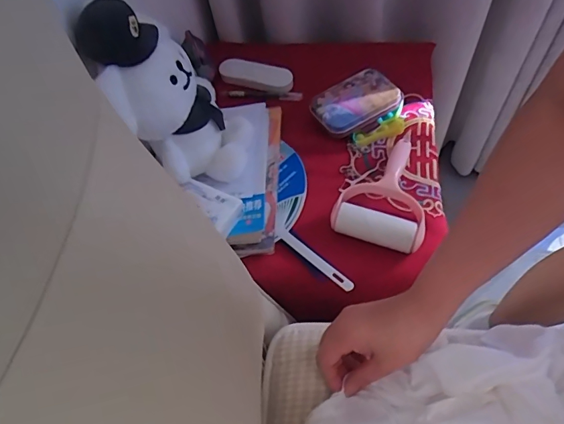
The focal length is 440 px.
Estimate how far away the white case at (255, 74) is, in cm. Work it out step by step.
Edge pixels: (218, 68), (293, 83)
True size: about 13.1 cm
Size in the image = sqrt((293 - 218)^2 + (83 - 68)^2) = 76 px
Depth = focal length * true size / size in the image = 440 * 13.1 / 76 = 75.8 cm
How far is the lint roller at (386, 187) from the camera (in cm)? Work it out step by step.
Edge pixels: (408, 131), (408, 253)
True size: about 16.8 cm
Size in the image = 253 - 131 = 122 px
Depth = focal length * true size / size in the image = 440 * 16.8 / 122 = 60.6 cm
